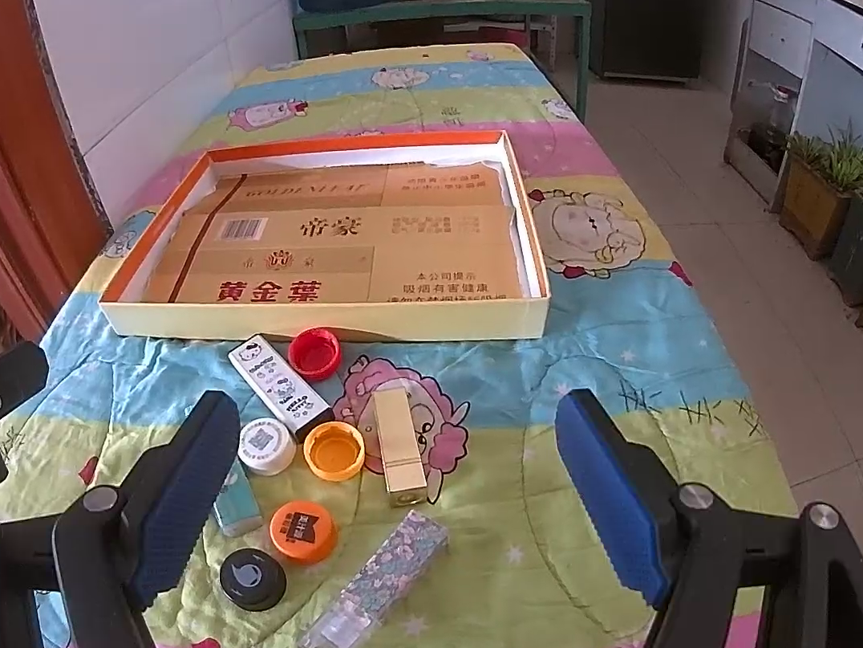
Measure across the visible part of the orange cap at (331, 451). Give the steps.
Real size ≈ 3.2 cm
Endpoints: (302, 451), (365, 451)
Apparent size = 365 - 302 = 63 px
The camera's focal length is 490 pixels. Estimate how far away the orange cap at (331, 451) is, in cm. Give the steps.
Distance = focal length · real size / apparent size = 490 · 3.2 / 63 = 24.9 cm
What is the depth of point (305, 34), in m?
1.264
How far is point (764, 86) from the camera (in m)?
1.216
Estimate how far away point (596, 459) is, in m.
0.090
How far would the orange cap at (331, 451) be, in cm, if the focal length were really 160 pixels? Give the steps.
Distance = focal length · real size / apparent size = 160 · 3.2 / 63 = 8.1 cm
